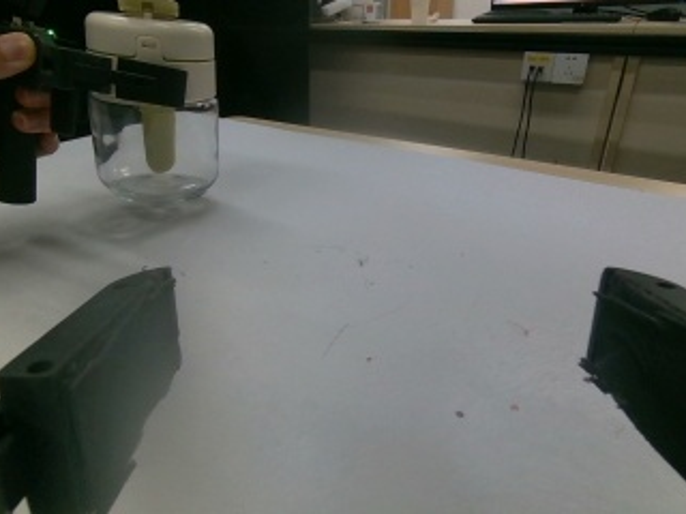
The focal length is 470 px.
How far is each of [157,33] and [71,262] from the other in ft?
0.506

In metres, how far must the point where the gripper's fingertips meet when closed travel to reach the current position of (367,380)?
0.097

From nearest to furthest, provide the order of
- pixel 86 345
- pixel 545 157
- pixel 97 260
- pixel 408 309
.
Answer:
pixel 86 345, pixel 408 309, pixel 97 260, pixel 545 157

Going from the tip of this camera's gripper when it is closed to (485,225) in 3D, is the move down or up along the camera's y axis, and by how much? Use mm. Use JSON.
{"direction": "up", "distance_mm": 28}

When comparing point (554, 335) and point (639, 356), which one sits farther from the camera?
point (554, 335)

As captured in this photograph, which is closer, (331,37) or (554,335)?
(554,335)

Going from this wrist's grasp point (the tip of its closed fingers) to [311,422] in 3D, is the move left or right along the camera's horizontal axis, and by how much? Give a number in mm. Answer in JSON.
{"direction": "left", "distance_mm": 20}

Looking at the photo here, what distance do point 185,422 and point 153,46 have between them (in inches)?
9.09

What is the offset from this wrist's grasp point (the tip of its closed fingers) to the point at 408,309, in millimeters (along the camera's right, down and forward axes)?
(25, 21, 128)

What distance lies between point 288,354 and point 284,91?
1248 millimetres

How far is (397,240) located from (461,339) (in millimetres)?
103

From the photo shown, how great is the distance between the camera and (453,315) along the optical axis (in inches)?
9.23

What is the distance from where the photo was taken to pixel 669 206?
34.1cm

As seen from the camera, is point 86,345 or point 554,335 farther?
point 554,335

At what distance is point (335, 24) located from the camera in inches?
63.81

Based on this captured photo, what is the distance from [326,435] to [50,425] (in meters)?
0.125

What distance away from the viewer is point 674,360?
2.77 inches

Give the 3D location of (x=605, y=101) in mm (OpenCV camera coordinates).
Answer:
(737, -436, 1303)

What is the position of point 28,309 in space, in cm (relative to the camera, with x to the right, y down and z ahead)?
(-17.0, 2.9, 25.0)

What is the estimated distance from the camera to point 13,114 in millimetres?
278

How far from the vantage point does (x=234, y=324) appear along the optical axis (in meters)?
0.234

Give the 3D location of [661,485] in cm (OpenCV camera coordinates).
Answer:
(10.4, 7.4, 15.1)

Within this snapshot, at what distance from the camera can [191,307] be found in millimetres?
247

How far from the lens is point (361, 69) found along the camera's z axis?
5.382ft

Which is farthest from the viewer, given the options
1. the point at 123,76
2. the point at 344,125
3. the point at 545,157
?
the point at 344,125

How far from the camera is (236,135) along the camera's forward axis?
553 mm

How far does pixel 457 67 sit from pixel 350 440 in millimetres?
1495
